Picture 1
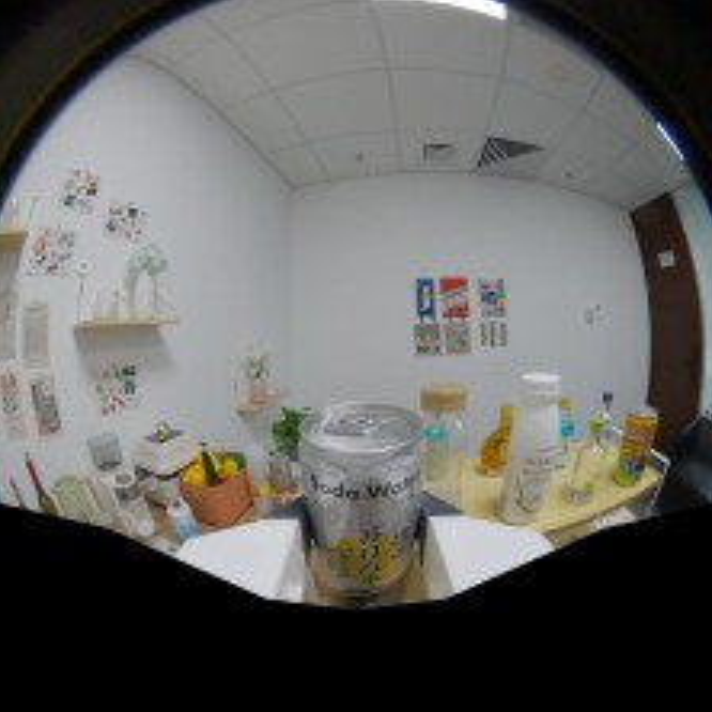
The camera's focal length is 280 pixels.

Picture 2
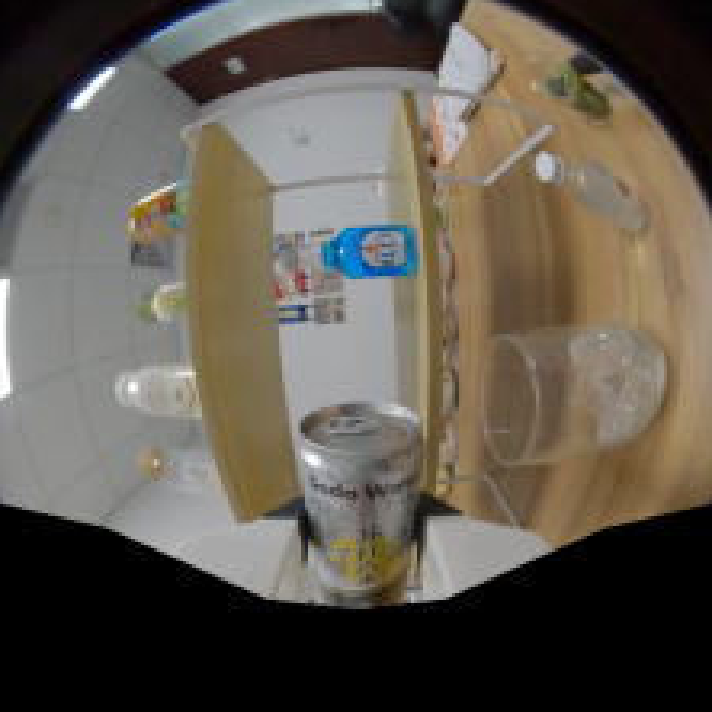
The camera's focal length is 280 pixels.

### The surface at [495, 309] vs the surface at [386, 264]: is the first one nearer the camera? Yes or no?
no

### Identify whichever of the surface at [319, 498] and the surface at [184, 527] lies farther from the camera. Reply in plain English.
That would be the surface at [184, 527].

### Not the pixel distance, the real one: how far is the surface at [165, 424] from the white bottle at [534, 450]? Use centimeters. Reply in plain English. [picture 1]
93.8 centimetres or so.

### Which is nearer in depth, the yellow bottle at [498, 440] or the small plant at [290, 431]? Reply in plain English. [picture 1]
Pretty sure it's the yellow bottle.

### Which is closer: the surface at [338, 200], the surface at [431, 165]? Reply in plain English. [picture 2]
Should be the surface at [431, 165].

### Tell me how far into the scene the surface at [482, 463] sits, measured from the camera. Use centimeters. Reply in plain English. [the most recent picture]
Somewhere near 44.3 centimetres.

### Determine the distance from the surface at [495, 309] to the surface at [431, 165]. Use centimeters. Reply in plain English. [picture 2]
Estimated: 42.9 centimetres.

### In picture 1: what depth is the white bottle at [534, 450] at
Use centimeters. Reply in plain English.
19.5 centimetres.

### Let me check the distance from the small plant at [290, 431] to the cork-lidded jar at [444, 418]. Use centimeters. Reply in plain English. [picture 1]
Roughly 131.2 centimetres.

